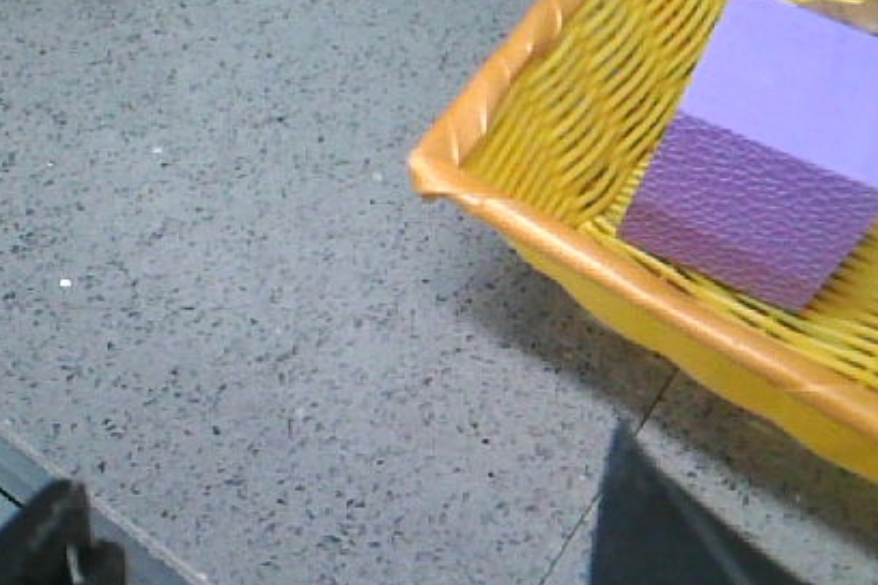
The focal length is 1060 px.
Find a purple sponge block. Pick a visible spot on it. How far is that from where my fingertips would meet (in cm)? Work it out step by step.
Where the fingertips would meet: pixel (356, 549), depth ≈ 11.7 cm
Purple sponge block: pixel (777, 164), depth ≈ 28.7 cm
Forward = object depth - fingertip depth = 28.7 - 11.7 = 17.0 cm
Right of the fingertips ≈ 11.8 cm
Down from the fingertips ≈ -5.7 cm
Straight-line distance = √(forward² + right² + down²) = √(17.0² + 11.8² + (-5.7)²) = 21.5 cm
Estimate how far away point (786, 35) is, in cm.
31.0
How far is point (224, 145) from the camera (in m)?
0.39
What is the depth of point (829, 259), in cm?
30.2
